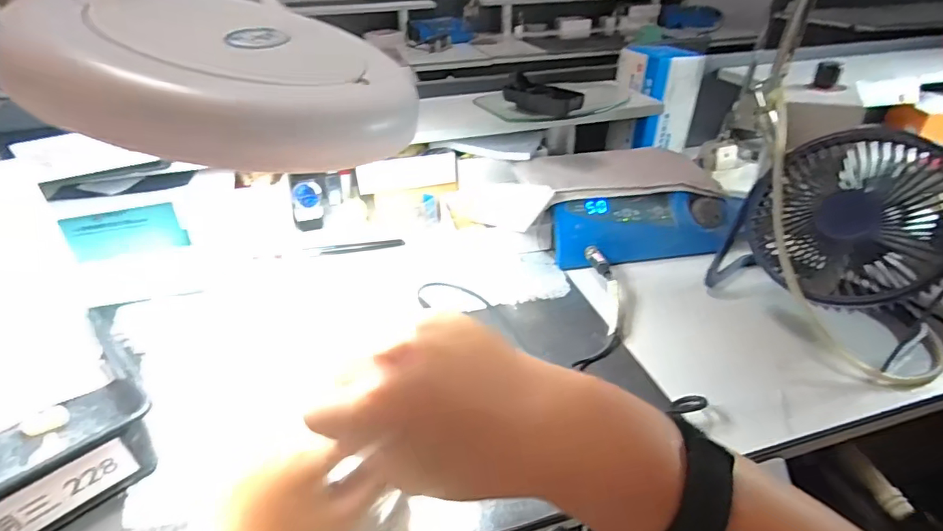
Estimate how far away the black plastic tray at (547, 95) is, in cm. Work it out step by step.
Edges: (506, 84), (576, 109)
Actual span ≈ 10.0 cm
Span in the image = √((576 - 506)² + (109 - 84)²) = 74 px
Focal length ≈ 490 px
Distance = focal length · actual span / span in the image = 490 · 10.0 / 74 = 66.2 cm
